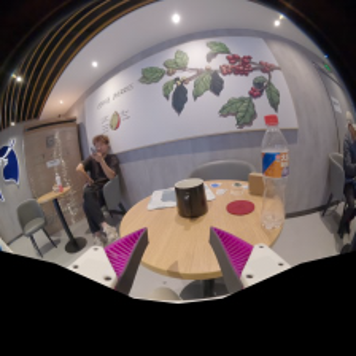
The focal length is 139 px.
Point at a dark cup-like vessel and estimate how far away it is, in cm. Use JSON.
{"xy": [190, 199], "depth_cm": 39.3}
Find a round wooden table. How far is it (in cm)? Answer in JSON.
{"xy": [159, 242], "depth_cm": 31.8}
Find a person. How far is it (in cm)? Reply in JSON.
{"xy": [102, 172], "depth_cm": 179.1}
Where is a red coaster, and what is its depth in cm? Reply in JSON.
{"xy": [240, 207], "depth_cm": 40.2}
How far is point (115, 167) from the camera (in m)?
1.846
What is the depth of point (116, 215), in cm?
245.9
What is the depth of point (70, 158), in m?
1.972
